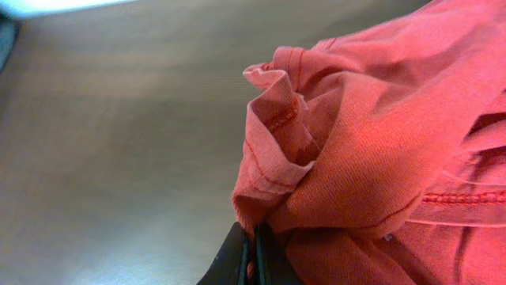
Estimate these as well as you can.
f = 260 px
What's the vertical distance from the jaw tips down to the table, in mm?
Around 109 millimeters.
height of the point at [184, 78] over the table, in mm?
Around 0 millimeters.
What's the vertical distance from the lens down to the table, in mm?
Around 203 millimeters.
